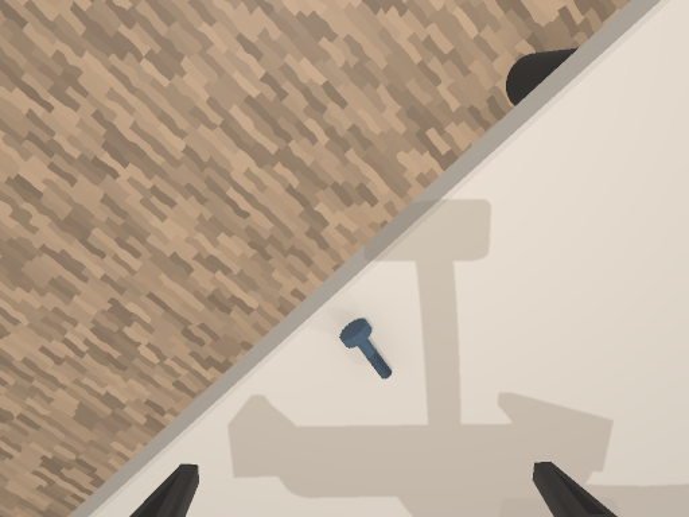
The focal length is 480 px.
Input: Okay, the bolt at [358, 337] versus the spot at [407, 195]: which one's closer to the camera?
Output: The bolt at [358, 337] sits closer.
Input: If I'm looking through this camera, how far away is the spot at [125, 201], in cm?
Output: It's roughly 83 centimetres from the lens.
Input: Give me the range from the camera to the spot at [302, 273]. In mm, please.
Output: 894 millimetres.
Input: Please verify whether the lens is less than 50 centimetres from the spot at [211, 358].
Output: no
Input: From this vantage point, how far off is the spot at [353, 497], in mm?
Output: Somewhere near 258 millimetres.
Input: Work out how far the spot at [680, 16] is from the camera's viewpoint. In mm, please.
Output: Depth: 180 millimetres.
